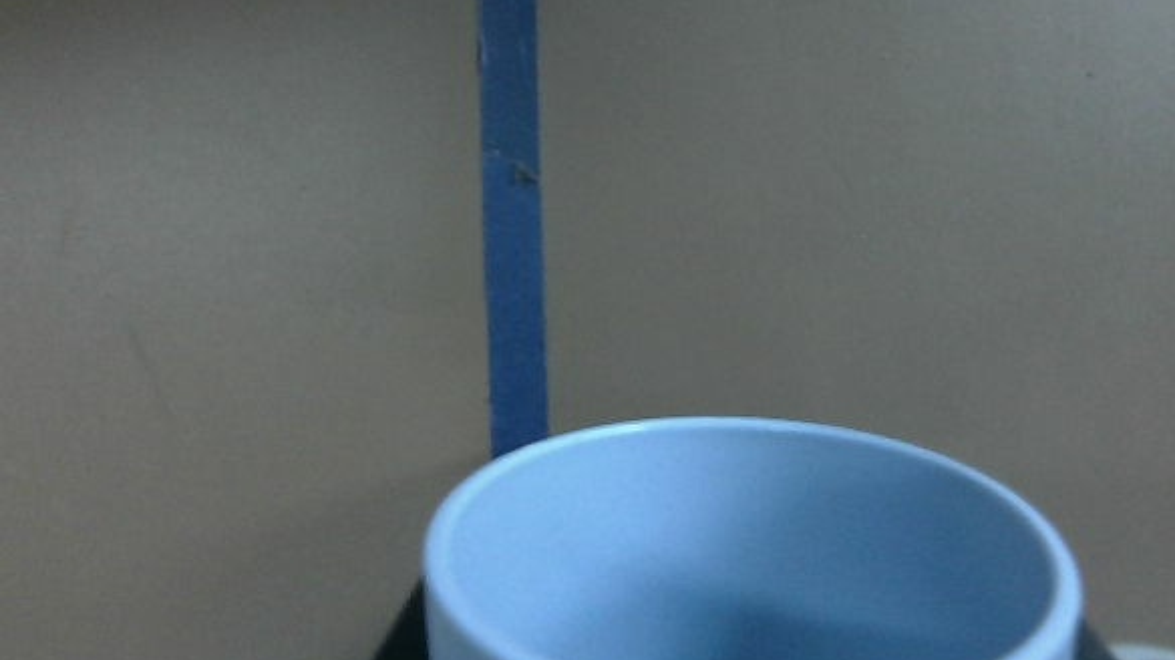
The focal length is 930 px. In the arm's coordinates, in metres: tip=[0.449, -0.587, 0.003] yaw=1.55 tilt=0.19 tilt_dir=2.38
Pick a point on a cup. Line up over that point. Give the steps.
Cup: pixel (664, 568)
Going straight down, the gripper lands at: (717, 576)
Gap right in the image ~ -0.011 m
Gap up in the image ~ 0.007 m
Image right, in the arm's axes = (cos(yaw), sin(yaw)) = (cos(1.55), sin(1.55)) = (0.021, 1.000)
Image up, in the arm's axes = (-sin(yaw), cos(yaw)) = (-1.000, 0.021)
Move = gap right * image right + gap up * image up = -0.011 * (0.021, 1.000) + 0.007 * (-1.000, 0.021) = (-0.007, -0.011) m
New position = tip + move = (0.449, -0.587) + (-0.007, -0.011) = (0.442, -0.598) m
Distance to move = sqrt((-0.007)**2 + (-0.011)**2) = 0.013 m
Lined up before moving (within 0.02 m)? 0.013 < 0.02, so yes
